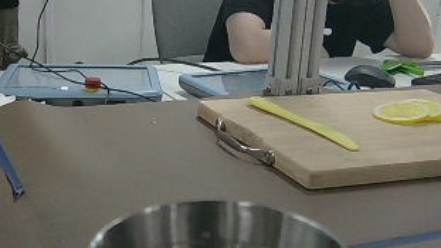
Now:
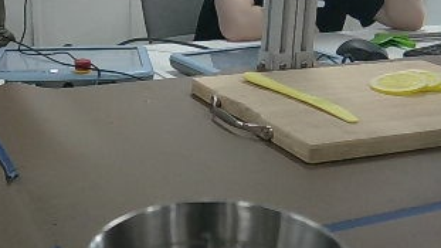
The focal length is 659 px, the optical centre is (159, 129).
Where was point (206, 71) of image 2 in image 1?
[214, 93]
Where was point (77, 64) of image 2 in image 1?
[87, 82]
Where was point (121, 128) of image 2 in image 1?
[126, 148]
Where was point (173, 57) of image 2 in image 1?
[182, 78]
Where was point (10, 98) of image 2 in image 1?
[20, 115]
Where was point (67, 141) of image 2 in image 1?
[73, 159]
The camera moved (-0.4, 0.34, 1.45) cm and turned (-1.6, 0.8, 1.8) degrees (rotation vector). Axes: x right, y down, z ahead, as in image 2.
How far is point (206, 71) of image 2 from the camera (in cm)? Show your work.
Same point in image 1: (214, 93)
Lens distortion: small
Corrected for the turn = (214, 93) rotated by (1.6, -0.8, -1.8) degrees = (203, 73)
Shift in x = 203 - 206 = -3 px, too small to triangulate
Estimated depth ≈ 118.2 cm
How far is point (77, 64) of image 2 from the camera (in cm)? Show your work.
Same point in image 1: (87, 82)
Lens distortion: small
Corrected for the turn = (87, 82) rotated by (1.6, -0.8, -1.8) degrees = (76, 66)
Shift in y = 66 - 64 = 2 px, too small to triangulate
Estimated depth ≈ 112.3 cm
